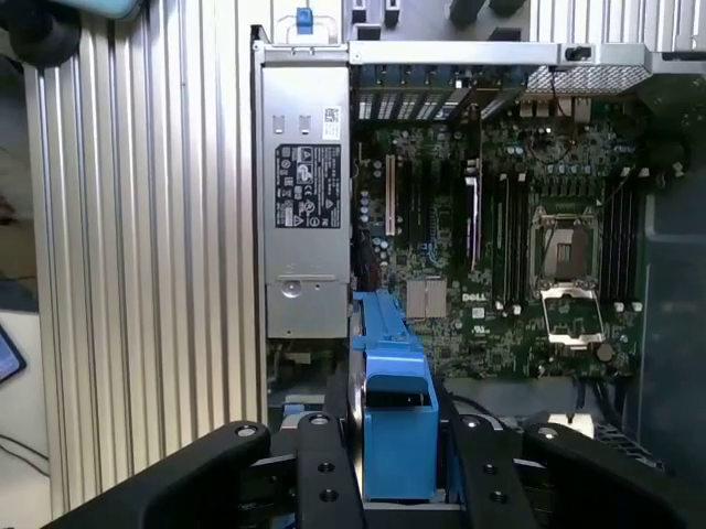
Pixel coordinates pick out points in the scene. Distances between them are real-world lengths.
Q: What is the Euclidean distance between the spot at (93, 311) and the spot at (447, 461)? A rough figure will do. Reply in plain English.
A: The vector from the spot at (93, 311) to the spot at (447, 461) has a length of 0.50 m.
Q: I need to know: is the spot at (673, 211) over 0.3 m from the camera? Write 1 for yes and 0 for no.
A: 1
Q: How far is the spot at (59, 430) located from the spot at (87, 316)? A rough figure will do. Reply in plain English.
A: Taking depth into account, the spot at (59, 430) and the spot at (87, 316) are 0.14 m apart.
Q: what is the distance from camera to the spot at (687, 297) minus the distance to the spot at (447, 461)
A rough figure will do. Reply in plain English.
A: Depth-wise, the spot at (687, 297) exceeds the spot at (447, 461) by 0.31 m.
Q: How long would a straight line from the spot at (573, 265) to the spot at (673, 211) be? A rough figure will do. Reply in plain English.
A: The vector from the spot at (573, 265) to the spot at (673, 211) has a length of 0.11 m.
Q: At what distance from the camera does the spot at (87, 316) appear? A rough figure will do. Reply in plain English.
A: The range from the camera to the spot at (87, 316) is 0.51 m.
Q: What's the depth to the spot at (59, 430)? A rough figure will do. Reply in plain English.
A: The distance between the camera and the spot at (59, 430) comes out to 0.51 m.
Q: Camera distance of the spot at (573, 265)? A rough figure will do. Reply in plain English.
A: Along the camera's viewing axis, the spot at (573, 265) is 0.49 m out.
